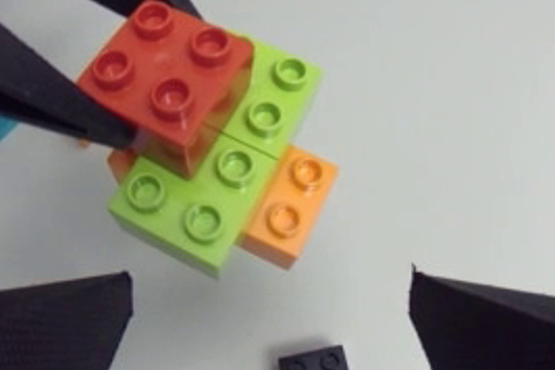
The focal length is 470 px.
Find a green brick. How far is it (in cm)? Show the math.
Location: (186, 215)
Edge pixels: (137, 160), (247, 219)
Size in the image = √((247 - 137)² + (219 - 160)²) = 125 px
Actual size ≈ 3.0 cm
Distance from the camera = focal length · actual size / size in the image = 470 · 3.0 / 125 = 11.3 cm
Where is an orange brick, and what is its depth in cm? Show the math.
Location: (275, 235)
Edge pixels: (264, 256), (314, 155)
Size in the image = √((314 - 264)² + (256 - 155)²) = 113 px
Actual size ≈ 3.1 cm
Distance from the camera = focal length · actual size / size in the image = 470 · 3.1 / 113 = 12.9 cm
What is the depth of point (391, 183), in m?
0.277
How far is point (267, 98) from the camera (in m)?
0.123
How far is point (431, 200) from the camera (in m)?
0.269
